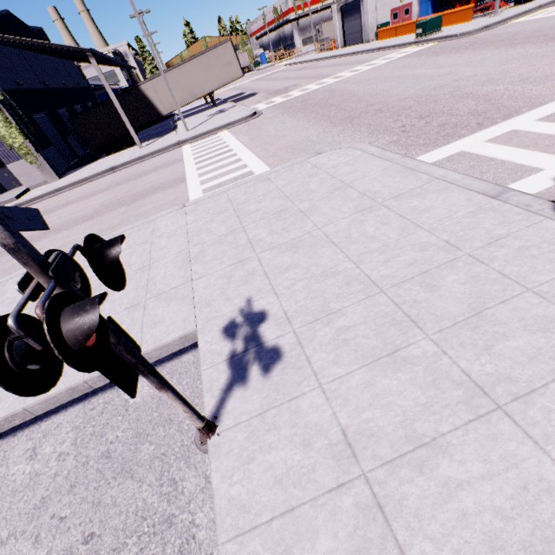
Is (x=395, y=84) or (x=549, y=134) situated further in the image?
(x=395, y=84)

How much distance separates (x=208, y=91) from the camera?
82.1ft

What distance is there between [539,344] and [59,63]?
41.0 metres

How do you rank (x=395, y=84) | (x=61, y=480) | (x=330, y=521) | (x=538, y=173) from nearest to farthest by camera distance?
1. (x=330, y=521)
2. (x=61, y=480)
3. (x=538, y=173)
4. (x=395, y=84)

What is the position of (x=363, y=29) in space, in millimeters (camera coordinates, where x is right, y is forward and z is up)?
(10679, 34344, 30641)

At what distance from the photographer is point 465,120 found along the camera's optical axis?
7.85 m

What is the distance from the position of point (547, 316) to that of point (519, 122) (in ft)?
21.8

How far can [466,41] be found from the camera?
17.7 meters

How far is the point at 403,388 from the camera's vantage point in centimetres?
261

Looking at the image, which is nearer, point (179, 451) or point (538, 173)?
point (179, 451)

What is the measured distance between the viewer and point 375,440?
2.36 m

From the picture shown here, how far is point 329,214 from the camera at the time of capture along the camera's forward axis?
541 cm

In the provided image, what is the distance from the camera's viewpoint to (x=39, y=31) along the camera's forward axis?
89.4ft

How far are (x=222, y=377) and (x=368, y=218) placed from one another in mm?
3604

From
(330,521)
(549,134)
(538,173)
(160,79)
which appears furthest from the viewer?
(160,79)

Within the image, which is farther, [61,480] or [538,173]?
[538,173]

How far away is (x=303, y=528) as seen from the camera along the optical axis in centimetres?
206

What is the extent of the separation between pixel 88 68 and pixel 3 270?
6227 cm

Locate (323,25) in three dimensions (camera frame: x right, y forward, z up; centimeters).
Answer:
(829, 4959, 4502)

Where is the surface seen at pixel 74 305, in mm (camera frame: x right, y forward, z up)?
(-973, 1328, -135)

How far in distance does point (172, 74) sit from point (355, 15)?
89.3ft

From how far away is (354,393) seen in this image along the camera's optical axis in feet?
8.86

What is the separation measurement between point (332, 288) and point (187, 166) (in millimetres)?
11293
